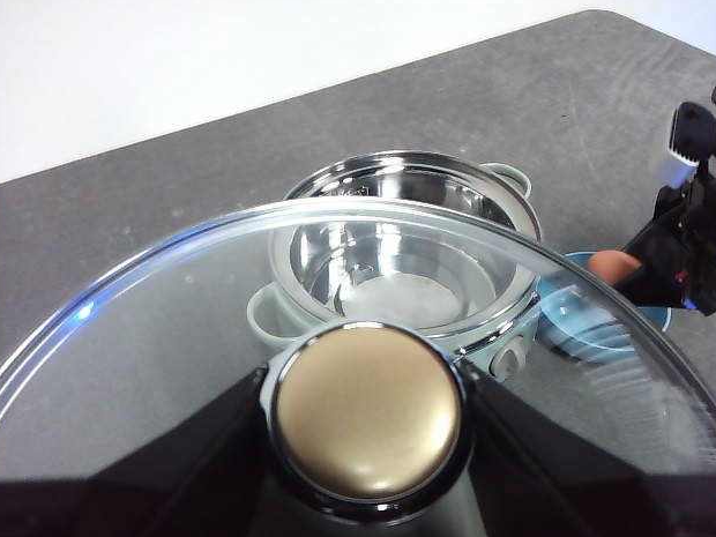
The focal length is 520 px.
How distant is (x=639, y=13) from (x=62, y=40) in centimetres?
114.3

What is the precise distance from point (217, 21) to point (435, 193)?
0.459 metres

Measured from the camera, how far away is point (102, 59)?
0.725m

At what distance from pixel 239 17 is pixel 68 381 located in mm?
735

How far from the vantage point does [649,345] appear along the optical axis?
164 millimetres

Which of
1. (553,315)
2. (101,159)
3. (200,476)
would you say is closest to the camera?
(200,476)

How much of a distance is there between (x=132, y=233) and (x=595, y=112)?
696 mm

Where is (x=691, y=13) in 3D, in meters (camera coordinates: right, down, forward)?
(0.780, -0.598, 1.219)

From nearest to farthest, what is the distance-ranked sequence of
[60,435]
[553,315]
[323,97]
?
1. [60,435]
2. [553,315]
3. [323,97]

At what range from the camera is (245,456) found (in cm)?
10.3

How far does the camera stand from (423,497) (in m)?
0.094

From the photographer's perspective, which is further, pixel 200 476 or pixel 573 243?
pixel 573 243

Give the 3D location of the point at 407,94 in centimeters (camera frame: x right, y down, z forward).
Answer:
(8.2, -29.1, 87.8)

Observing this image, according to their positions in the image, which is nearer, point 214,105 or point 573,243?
point 573,243

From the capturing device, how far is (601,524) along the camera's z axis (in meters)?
0.065

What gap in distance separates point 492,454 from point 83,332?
13.4 cm

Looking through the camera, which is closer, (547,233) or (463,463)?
(463,463)

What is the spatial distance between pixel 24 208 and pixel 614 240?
76.5 centimetres

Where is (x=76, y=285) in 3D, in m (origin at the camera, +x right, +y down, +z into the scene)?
(-0.327, 0.020, 0.619)

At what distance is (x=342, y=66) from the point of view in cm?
90.7

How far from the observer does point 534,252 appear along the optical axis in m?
0.188

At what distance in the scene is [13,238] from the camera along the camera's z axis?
681 millimetres

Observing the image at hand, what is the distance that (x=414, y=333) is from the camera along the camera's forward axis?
114 millimetres
